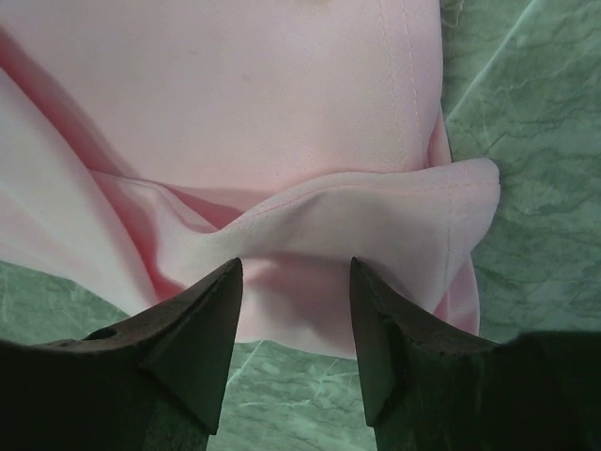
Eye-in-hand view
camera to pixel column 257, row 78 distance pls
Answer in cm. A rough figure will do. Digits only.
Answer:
14
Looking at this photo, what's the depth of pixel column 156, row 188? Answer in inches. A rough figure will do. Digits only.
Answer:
7
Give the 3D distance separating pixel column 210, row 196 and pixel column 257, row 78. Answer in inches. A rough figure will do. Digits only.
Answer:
2
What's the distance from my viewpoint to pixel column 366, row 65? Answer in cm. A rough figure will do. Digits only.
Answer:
12
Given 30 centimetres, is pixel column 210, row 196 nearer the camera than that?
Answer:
yes
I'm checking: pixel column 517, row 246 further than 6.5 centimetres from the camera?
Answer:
yes
